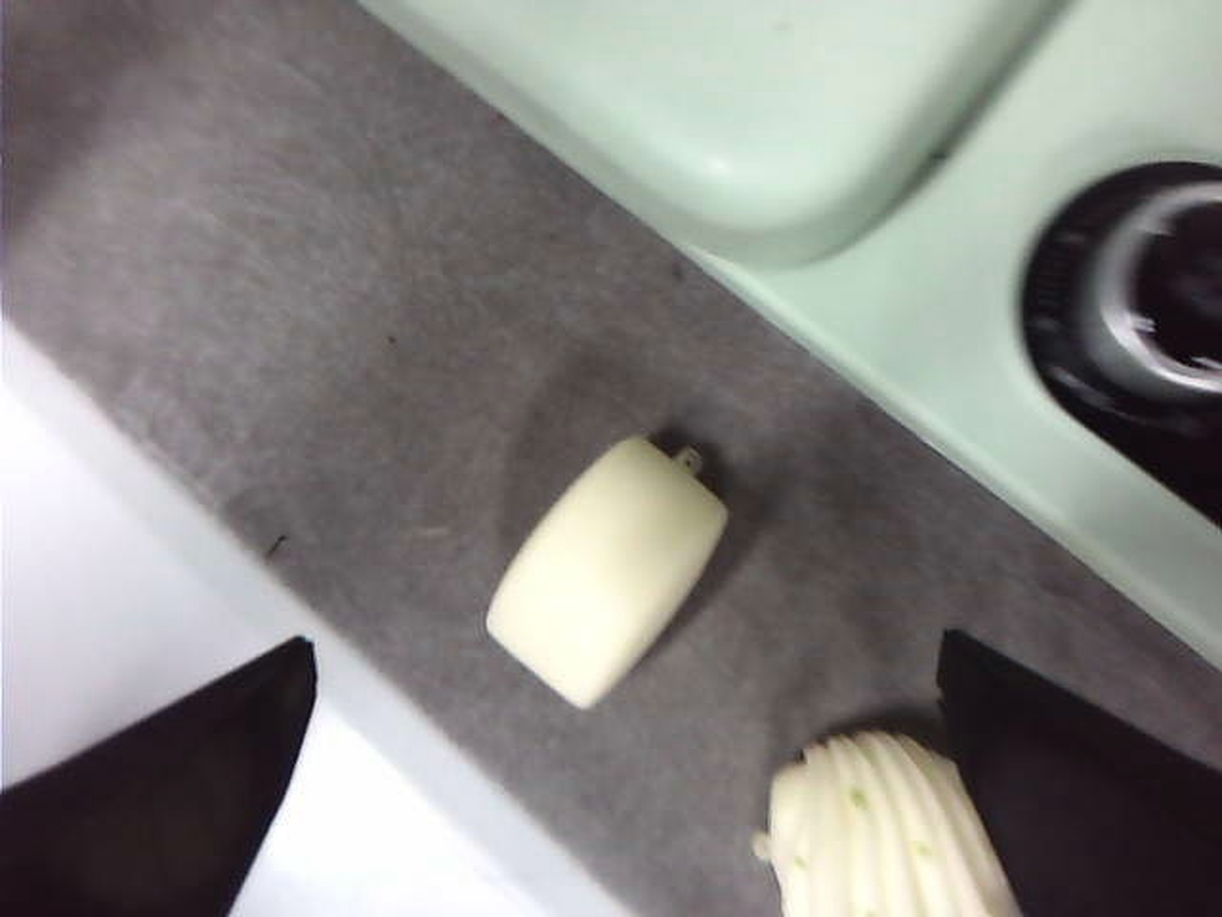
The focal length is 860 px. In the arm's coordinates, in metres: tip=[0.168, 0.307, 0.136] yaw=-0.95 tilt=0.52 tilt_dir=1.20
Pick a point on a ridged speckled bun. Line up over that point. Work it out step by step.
Ridged speckled bun: at (883, 830)
Going straight down, the gripper lands at: (749, 594)
Offset right in the image ≈ 0.034 m
Offset up in the image ≈ -0.047 m
Image right, in the arm's axes = (cos(yaw), sin(yaw)) = (cos(-0.95), sin(-0.95)) = (0.582, -0.813)
Image up, in the arm's axes = (-sin(yaw), cos(yaw)) = (0.813, 0.582)
Move = offset right × image right + offset up × image up = 0.034 × (0.582, -0.813) + (-0.047) × (0.813, 0.582) = (-0.018, -0.055) m
Goal = tip + move = (0.168, 0.307) + (-0.018, -0.055) = (0.150, 0.252) m
Distance to move = √((-0.018)² + (-0.055)²) = 0.058 m
Lined up before moving (within 0.02 m)? 0.058 ≥ 0.02, so no
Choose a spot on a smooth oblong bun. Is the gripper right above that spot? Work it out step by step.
Smooth oblong bun: at (606, 566)
Going straight down, the gripper lands at: (749, 594)
Offset right in the image ≈ -0.026 m
Offset up in the image ≈ 0.009 m
Image right, in the arm's axes = (cos(yaw), sin(yaw)) = (cos(-0.95), sin(-0.95)) = (0.582, -0.813)
Image up, in the arm's axes = (-sin(yaw), cos(yaw)) = (0.813, 0.582)
Move = offset right × image right + offset up × image up = -0.026 × (0.582, -0.813) + 0.009 × (0.813, 0.582) = (-0.008, 0.026) m
Goal = tip + move = (0.168, 0.307) + (-0.008, 0.026) = (0.160, 0.333) m
Distance to move = √((-0.008)² + 0.026²) = 0.027 m
Lined up (within 0.02 m)? 0.027 ≥ 0.02, so no
